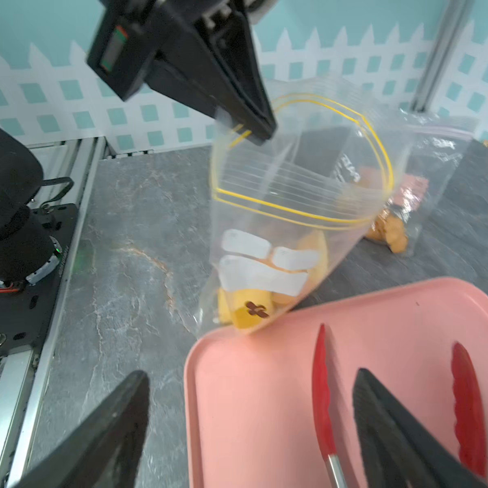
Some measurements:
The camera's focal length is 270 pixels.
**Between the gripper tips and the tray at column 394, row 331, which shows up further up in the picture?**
the tray at column 394, row 331

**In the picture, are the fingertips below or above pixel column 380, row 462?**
above

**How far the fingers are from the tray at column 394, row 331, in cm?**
22.2 cm

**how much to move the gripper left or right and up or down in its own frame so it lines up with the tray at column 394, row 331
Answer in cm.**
13.7 cm right, 10.7 cm down

